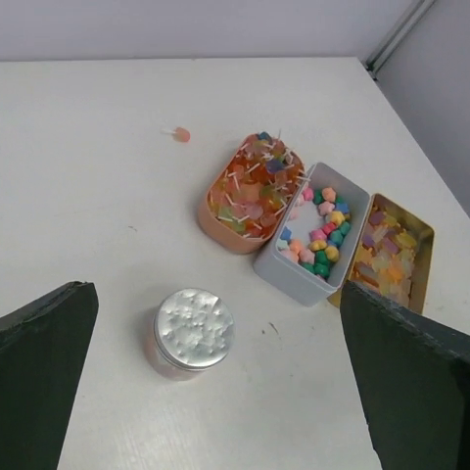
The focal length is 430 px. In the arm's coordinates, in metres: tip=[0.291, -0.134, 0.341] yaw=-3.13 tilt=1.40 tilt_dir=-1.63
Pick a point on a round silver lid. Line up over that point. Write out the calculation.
Round silver lid: pixel (192, 320)
Going straight down, the gripper lands at: (93, 411)
Offset right in the picture: about 0.076 m
Offset up in the picture: about 0.080 m
Picture right, in the arm's axes = (cos(yaw), sin(yaw)) = (cos(-3.13), sin(-3.13)) = (-1.000, -0.012)
Picture up, in the arm's axes = (-sin(yaw), cos(yaw)) = (0.012, -1.000)
Move = offset right * picture right + offset up * picture up = 0.076 * (-1.000, -0.012) + 0.080 * (0.012, -1.000) = (-0.075, -0.081) m
Goal = tip + move = (0.291, -0.134) + (-0.075, -0.081) = (0.216, -0.215) m
Distance to move = sqrt((-0.075)^2 + (-0.081)^2) = 0.110 m
Lined up before moving (within 0.02 m)? 0.110 >= 0.02, so no
